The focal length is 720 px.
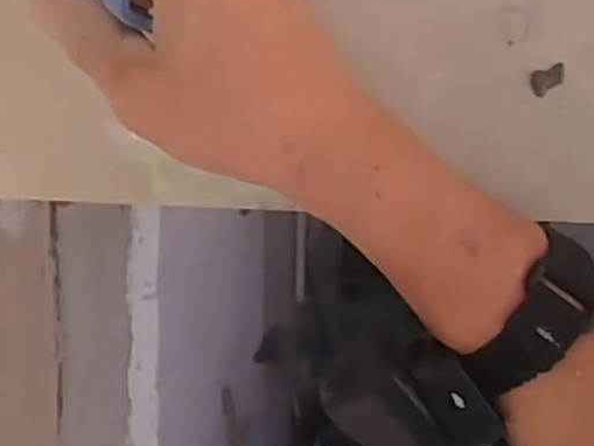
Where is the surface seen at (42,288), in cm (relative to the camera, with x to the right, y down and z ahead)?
(-17.4, 4.3, 54.1)

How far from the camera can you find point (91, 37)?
0.262 metres

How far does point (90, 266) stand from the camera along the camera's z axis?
0.600m

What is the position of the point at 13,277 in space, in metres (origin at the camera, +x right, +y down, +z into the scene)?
(-0.180, 0.032, 0.505)

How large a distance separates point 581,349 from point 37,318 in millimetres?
400

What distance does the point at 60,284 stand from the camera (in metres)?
0.561

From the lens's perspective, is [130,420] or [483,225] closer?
[483,225]

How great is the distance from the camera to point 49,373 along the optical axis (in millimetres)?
559

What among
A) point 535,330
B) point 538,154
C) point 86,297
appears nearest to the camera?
point 535,330

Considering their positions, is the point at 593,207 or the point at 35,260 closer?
the point at 593,207

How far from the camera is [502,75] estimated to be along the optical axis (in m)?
0.308

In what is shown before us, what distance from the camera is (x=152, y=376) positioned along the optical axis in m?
0.727

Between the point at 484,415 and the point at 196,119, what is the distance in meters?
0.141

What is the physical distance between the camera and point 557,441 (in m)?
0.253

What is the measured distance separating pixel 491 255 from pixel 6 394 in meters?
0.378

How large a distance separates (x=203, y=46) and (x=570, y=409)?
0.174 meters

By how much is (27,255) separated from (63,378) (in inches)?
4.29

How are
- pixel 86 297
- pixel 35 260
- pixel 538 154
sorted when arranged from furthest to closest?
1. pixel 86 297
2. pixel 35 260
3. pixel 538 154

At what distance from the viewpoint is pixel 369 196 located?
24.0cm

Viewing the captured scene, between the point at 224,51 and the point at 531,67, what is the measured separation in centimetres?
14.5

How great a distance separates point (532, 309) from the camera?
24.4cm

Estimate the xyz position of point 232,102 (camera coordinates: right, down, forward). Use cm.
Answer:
(-2.0, -4.0, 23.8)
